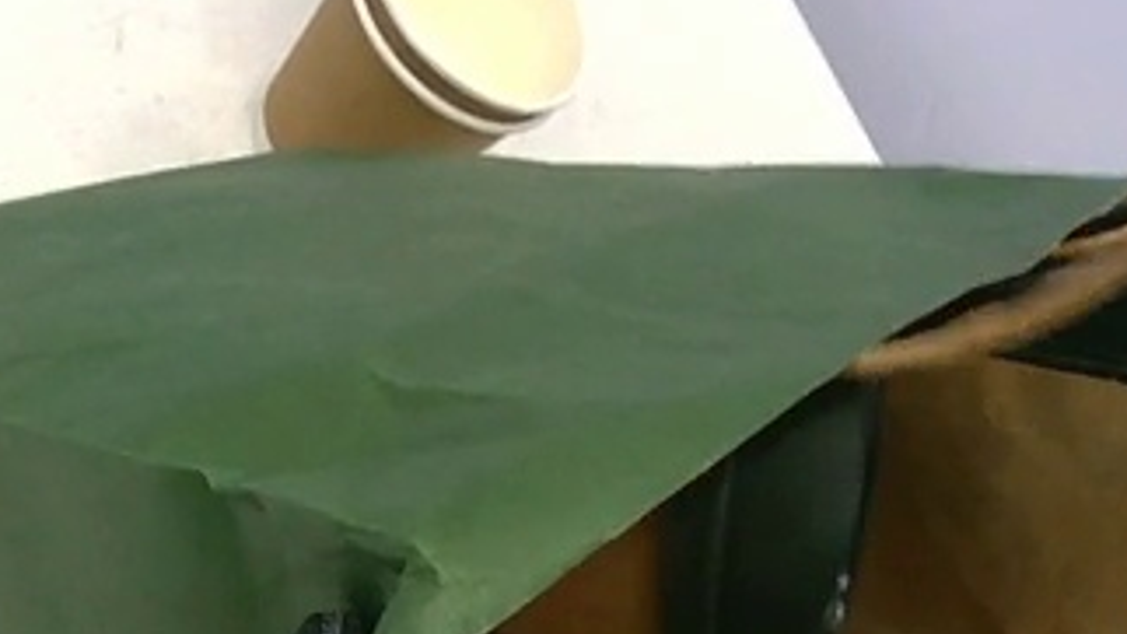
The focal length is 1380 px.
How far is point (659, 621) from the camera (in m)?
0.238
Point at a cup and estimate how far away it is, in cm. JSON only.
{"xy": [442, 43], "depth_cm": 42.6}
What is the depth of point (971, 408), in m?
0.270
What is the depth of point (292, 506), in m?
0.141
